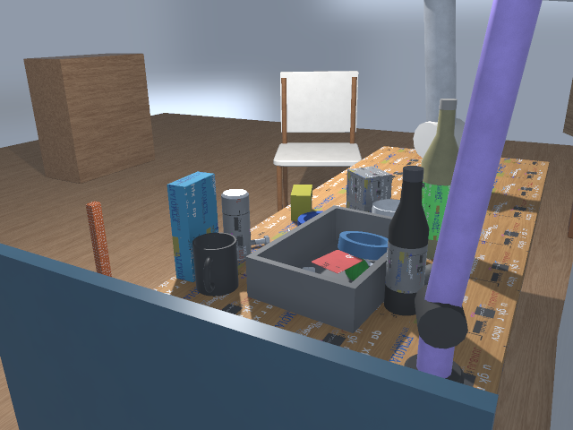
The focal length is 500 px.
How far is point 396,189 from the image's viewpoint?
1394 mm

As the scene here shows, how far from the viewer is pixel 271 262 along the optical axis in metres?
0.796

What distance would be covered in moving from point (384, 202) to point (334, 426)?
0.731 meters

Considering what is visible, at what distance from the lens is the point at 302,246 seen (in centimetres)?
94.5

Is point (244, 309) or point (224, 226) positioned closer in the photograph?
point (244, 309)

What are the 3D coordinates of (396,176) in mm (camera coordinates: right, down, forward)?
(332, -115, 1510)

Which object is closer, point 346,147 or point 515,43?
point 515,43

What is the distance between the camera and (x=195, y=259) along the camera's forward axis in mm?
840

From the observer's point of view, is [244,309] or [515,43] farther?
[244,309]

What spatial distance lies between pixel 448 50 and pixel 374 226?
0.528 metres

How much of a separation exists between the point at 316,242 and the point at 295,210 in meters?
0.193

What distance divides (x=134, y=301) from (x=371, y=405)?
0.781ft

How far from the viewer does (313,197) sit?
4.388ft

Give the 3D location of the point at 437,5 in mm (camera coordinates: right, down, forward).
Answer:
(362, -502, 1197)

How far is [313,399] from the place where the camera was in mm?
398

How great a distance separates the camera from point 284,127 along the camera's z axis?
2776 mm

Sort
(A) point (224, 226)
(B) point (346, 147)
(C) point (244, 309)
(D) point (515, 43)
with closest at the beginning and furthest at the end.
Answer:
(D) point (515, 43), (C) point (244, 309), (A) point (224, 226), (B) point (346, 147)

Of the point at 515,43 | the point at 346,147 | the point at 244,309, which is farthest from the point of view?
the point at 346,147

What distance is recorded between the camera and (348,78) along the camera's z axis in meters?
2.672

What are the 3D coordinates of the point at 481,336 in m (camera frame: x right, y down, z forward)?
(0.284, 0.177, 0.729)

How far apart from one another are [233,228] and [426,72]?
26.58 inches

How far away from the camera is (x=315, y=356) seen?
1.256ft

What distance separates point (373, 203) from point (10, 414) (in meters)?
1.263
